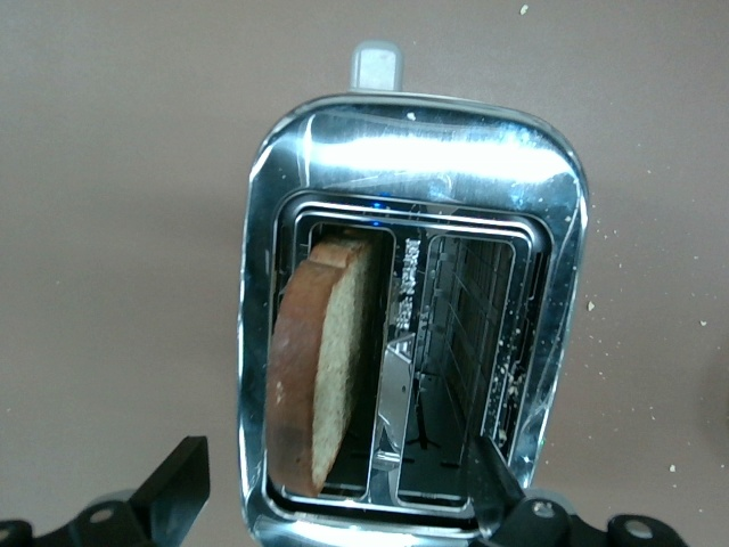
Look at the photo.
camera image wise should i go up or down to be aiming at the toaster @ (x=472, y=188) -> Up, in the camera frame.
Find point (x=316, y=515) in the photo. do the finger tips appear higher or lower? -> In the photo, the finger tips appear higher than point (x=316, y=515).
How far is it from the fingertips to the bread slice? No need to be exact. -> approx 4 centimeters
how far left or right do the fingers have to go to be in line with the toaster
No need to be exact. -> 5 centimeters to the right.
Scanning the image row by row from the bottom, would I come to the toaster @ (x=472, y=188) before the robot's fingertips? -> No.
